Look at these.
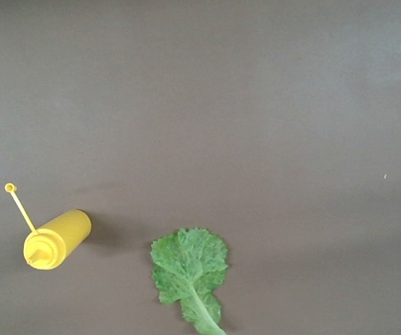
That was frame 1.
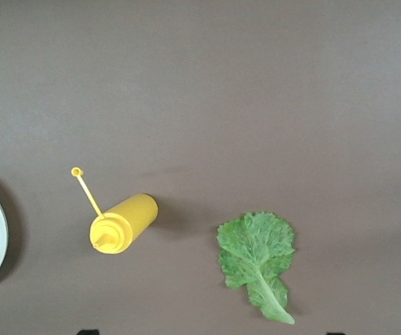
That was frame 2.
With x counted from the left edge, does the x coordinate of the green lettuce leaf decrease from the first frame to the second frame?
no
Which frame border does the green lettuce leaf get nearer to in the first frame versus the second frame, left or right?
left
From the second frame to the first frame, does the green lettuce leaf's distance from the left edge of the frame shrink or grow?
shrink
